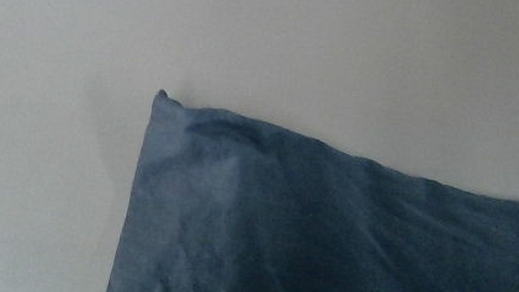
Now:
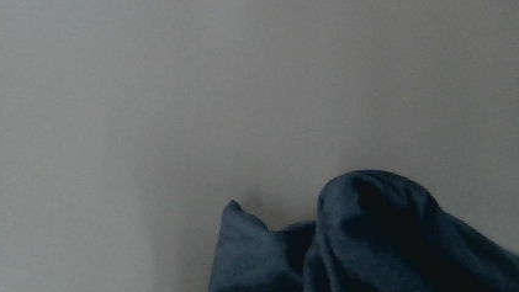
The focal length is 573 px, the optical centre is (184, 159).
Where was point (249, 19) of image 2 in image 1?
out of view
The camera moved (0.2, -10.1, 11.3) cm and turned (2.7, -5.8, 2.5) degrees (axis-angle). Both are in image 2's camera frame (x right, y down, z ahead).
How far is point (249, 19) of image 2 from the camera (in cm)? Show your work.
In image 1: out of view, so can't triangulate
Depth by eye ≈ 32.4 cm
